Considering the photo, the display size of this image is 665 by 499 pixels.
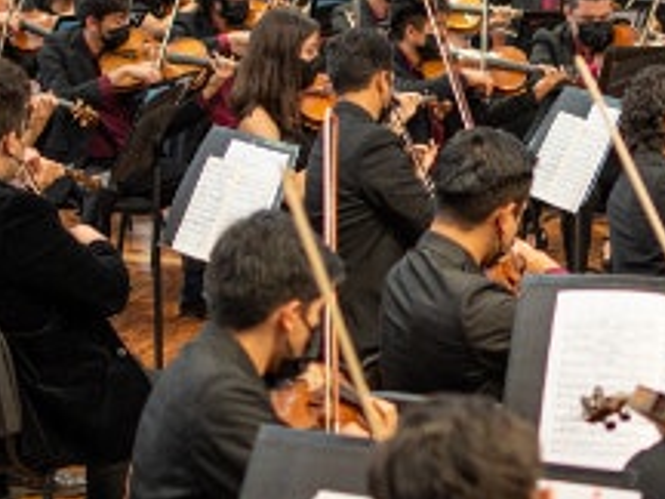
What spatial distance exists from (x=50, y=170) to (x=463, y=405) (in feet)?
11.8

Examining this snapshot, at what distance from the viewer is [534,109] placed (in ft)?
28.3

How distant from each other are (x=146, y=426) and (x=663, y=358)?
95 centimetres

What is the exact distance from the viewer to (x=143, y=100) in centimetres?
844

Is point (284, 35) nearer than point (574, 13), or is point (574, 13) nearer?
point (284, 35)

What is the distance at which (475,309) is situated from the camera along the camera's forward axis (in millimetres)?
4825

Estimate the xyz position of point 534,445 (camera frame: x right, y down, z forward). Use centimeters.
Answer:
(23, 22, 277)

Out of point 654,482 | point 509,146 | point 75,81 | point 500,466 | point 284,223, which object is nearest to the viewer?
point 500,466

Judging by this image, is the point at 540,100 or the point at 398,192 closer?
the point at 398,192

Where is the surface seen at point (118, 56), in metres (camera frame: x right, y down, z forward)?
(-0.74, -0.67, 8.57)

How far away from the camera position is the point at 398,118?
23.4 ft

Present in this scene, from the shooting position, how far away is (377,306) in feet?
19.8

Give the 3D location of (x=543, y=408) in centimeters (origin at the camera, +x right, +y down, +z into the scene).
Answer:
(38, 29, 446)

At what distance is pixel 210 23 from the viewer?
914 centimetres

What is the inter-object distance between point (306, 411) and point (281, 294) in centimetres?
27

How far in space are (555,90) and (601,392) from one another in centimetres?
449

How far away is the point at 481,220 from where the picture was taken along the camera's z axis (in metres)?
4.93

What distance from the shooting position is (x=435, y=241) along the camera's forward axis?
4.98 meters

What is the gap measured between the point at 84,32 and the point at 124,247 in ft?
4.40

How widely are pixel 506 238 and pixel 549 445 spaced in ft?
2.26

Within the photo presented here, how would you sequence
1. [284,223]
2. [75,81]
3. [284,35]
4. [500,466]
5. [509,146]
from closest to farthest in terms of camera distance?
[500,466], [284,223], [509,146], [284,35], [75,81]

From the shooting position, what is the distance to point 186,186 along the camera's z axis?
19.9 feet

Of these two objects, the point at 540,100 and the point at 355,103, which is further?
the point at 540,100
